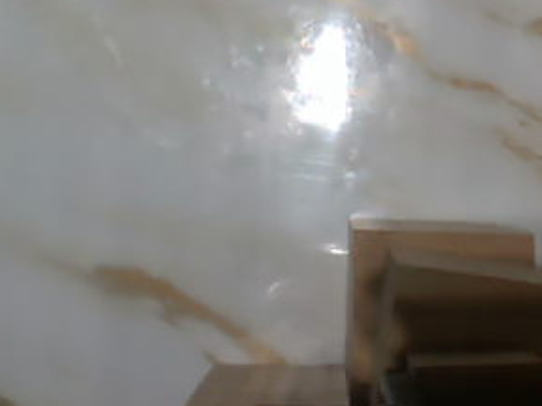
Q: Check whether the distance from the camera to the spot at (412,8) exceeds 7 inches.
A: yes
Q: Check whether the distance from the camera to the spot at (70,223) exceeds 25 inches.
A: no
Q: Check whether the distance from the camera to the spot at (133,280) exceeds 31 inches.
A: no
Q: Check whether the distance from the camera to the spot at (308,367) exceeds 10 inches.
A: yes
Q: Check whether the distance from the camera to the spot at (410,53) exceeds 7 inches.
A: yes
